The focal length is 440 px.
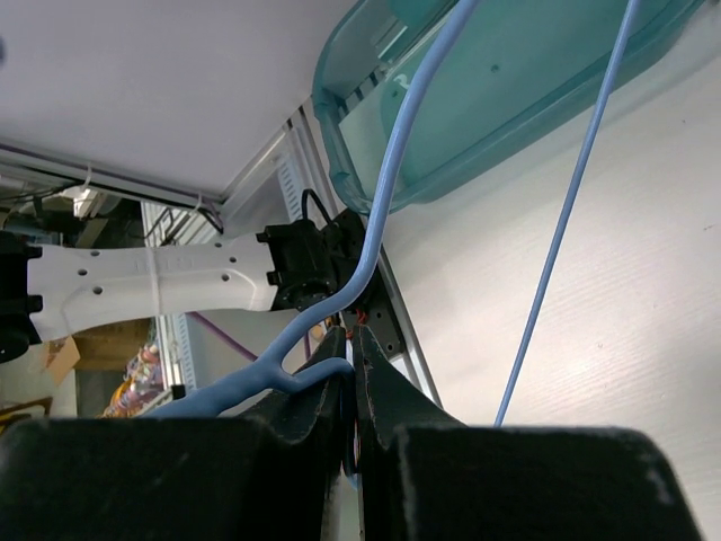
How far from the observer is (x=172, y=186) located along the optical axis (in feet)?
2.390

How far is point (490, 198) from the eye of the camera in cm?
44.4

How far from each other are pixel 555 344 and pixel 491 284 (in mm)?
82

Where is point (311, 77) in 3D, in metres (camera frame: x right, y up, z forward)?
(-0.070, 0.281, 0.628)

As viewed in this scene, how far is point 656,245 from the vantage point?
0.343 meters

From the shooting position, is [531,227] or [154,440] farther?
[531,227]

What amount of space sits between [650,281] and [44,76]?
662mm

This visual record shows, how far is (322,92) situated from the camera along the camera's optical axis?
1.762 ft

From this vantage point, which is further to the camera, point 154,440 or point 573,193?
point 573,193

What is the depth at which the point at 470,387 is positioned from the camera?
0.438m

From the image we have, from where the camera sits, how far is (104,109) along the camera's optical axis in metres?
0.570

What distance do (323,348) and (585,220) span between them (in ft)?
1.112

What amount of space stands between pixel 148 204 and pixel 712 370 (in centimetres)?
104.9

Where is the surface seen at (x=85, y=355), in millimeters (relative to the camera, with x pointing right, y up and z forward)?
(-1367, -403, 2170)

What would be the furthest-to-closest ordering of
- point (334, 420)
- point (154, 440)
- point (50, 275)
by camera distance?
point (50, 275) > point (334, 420) > point (154, 440)

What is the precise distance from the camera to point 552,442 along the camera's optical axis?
0.109 feet

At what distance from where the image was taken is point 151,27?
0.495m
